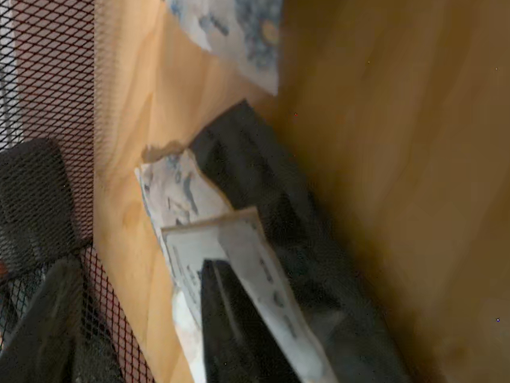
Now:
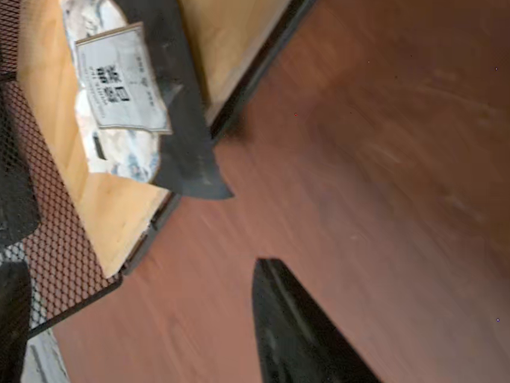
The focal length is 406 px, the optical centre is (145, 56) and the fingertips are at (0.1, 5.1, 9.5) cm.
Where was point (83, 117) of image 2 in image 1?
[186, 331]
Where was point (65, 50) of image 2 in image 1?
[151, 236]
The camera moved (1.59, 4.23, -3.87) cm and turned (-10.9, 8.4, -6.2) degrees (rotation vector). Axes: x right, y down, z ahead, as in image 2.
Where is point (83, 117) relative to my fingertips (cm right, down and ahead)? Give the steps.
Match in image 1: (186, 331)
Lens distortion: small
Without the rotation = (186, 331) rotated by (10.9, -8.4, 6.2) degrees = (102, 230)
Shift in y = 230 - 117 = 113 px
Pixels from centre = 230 - 56 = 174 px
Depth = (focal length * move down - pixels from centre * move ahead) / shift = (406 * 4.23 - 174 * (-3.87)) / 113 = (1717.38 - (-673.38)) / 113 = 2390.76 / 113 = 21.2 cm
Right of the camera ~ -3.2 cm
Down from the camera ~ 2.9 cm
Offset = (right, down, depth) - fingertips = (-3.2, 2.9, 21.2) - (0.1, 5.1, 9.5) = (-3.3, -2.2, 11.7) cm
Would the fingertips close on that exact spot? no
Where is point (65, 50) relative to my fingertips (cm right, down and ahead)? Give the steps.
Match in image 1: (151, 236)
Lens distortion: small, but non-square pixels can throw off triangulation
Depth by eye ~ 22.4 cm
Right of the camera = (x - centre x) * depth / focal length = (65 - 145) * 22.4 / 406 = -4.4 cm
Down from the camera = (y - centre y) * depth / focal length = (50 - 56) * 22.4 / 406 = -0.3 cm
Offset = (right, down, depth) - fingertips = (-4.4, -0.3, 22.4) - (0.1, 5.1, 9.5) = (-4.5, -5.4, 12.9) cm
Would the fingertips close on that exact spot? no
